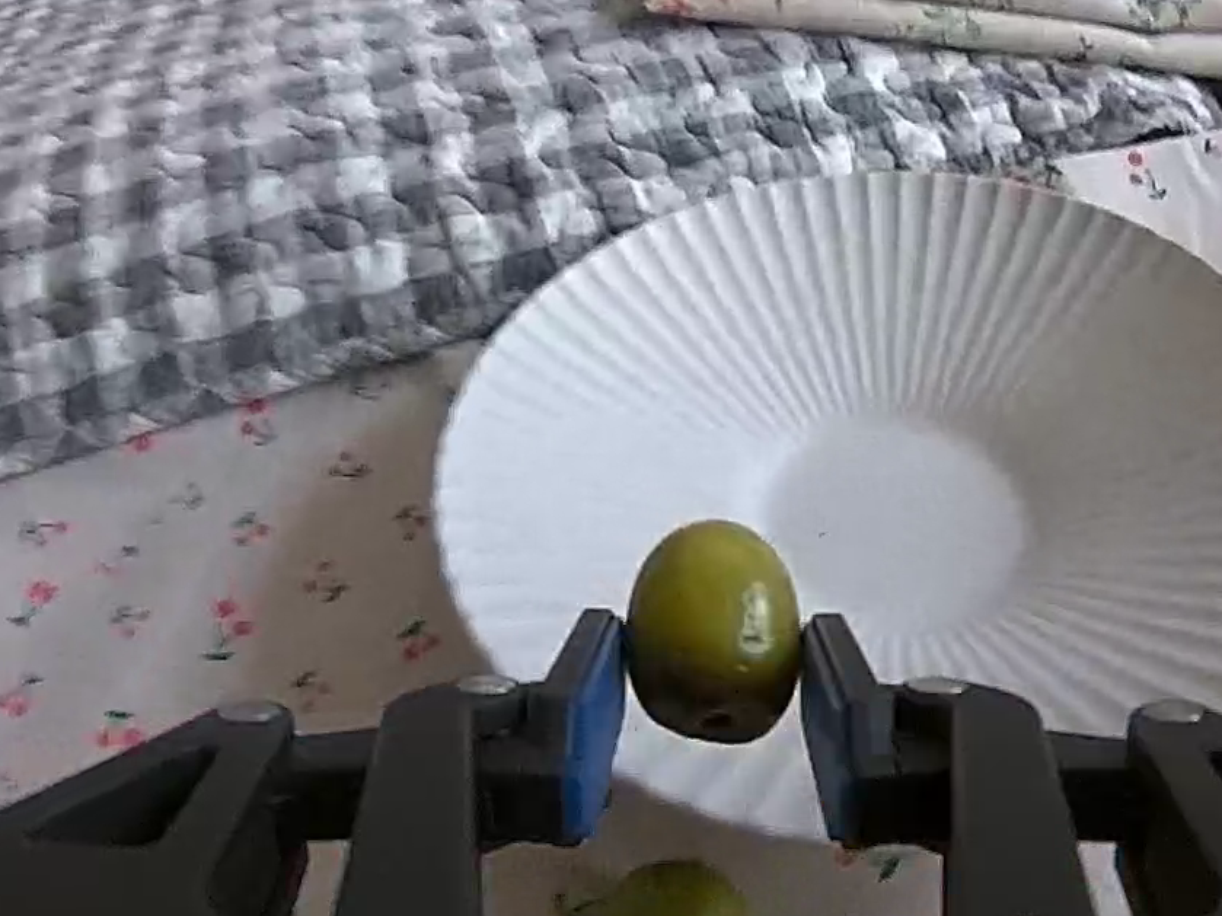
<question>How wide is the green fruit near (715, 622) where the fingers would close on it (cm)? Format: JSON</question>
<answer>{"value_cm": 2.3}</answer>
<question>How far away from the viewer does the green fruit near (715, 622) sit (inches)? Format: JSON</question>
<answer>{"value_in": 5.6}</answer>
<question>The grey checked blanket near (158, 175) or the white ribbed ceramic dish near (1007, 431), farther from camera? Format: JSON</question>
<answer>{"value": "grey checked blanket"}</answer>
